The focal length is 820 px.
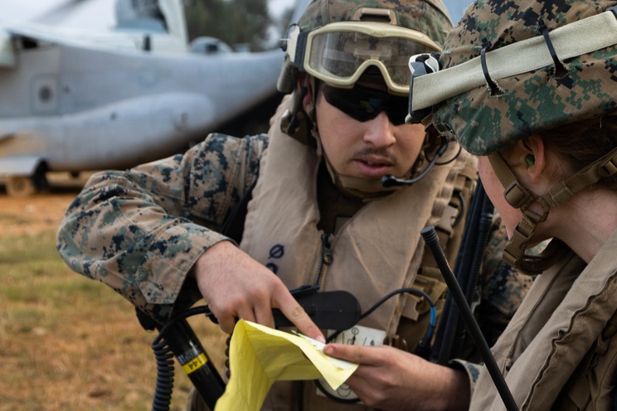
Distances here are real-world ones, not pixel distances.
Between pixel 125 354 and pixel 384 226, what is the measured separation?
11.8 feet

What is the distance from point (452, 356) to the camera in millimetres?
2511

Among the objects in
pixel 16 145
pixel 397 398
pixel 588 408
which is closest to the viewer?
pixel 588 408

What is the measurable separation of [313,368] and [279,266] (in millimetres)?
545

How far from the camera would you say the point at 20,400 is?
4.82 m

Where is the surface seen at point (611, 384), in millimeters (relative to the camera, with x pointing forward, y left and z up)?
(1442, -529, -312)

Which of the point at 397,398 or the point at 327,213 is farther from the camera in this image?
the point at 327,213

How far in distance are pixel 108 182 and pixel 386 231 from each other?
3.16 ft

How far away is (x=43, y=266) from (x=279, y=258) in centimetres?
647

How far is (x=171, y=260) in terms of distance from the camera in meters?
2.47

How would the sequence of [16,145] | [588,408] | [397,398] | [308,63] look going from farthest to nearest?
1. [16,145]
2. [308,63]
3. [397,398]
4. [588,408]

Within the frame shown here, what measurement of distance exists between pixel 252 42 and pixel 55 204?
2649 cm

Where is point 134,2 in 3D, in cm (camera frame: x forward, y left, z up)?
(1904, 405, 475)

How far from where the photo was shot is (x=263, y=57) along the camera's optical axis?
52.0ft

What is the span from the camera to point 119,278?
8.31 ft

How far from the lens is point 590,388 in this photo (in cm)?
150

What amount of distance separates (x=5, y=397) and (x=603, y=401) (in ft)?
13.8

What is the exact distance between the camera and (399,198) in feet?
8.74

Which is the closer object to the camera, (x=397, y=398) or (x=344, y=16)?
(x=397, y=398)

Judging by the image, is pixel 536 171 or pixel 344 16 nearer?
pixel 536 171

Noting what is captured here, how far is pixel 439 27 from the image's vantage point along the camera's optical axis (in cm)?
267

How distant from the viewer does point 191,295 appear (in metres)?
2.60

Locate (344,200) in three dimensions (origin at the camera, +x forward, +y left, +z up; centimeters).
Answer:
(283, -12, 2)
